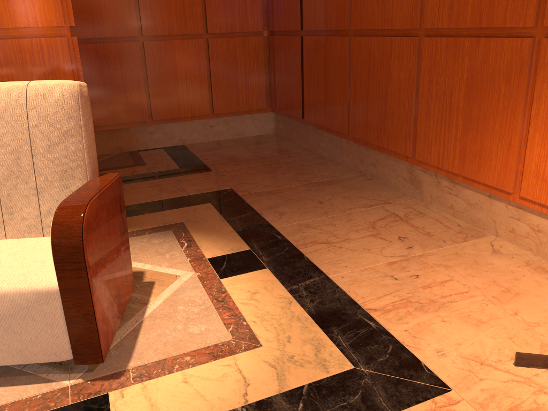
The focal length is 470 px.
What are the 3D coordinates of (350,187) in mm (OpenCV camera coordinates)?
(561, 8, 3467)

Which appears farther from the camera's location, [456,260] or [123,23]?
[123,23]

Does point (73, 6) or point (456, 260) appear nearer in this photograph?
point (456, 260)

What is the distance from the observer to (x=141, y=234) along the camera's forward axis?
2.80 m

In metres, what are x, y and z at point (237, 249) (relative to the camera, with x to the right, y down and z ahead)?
(-0.20, 0.34, 2.56)

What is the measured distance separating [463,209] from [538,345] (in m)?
1.17

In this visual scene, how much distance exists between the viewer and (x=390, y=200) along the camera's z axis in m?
3.18

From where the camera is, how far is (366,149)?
144 inches

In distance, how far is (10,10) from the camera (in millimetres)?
2166

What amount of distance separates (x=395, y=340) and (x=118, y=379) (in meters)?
1.01

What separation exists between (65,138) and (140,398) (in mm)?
1001

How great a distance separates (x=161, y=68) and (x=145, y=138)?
715mm

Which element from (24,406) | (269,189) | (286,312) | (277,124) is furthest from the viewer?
(277,124)

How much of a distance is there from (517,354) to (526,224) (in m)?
0.99

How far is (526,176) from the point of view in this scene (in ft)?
7.56

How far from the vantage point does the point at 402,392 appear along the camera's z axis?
1.54 meters

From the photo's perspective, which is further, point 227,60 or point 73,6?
point 227,60

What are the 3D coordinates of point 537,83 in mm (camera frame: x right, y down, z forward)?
(1209, -471, 2175)

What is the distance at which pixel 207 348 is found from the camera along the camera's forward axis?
1.78 meters

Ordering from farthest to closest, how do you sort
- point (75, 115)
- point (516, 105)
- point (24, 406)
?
point (516, 105)
point (75, 115)
point (24, 406)

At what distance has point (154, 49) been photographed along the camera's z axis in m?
4.53

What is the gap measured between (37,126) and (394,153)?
228cm

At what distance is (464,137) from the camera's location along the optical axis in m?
2.64
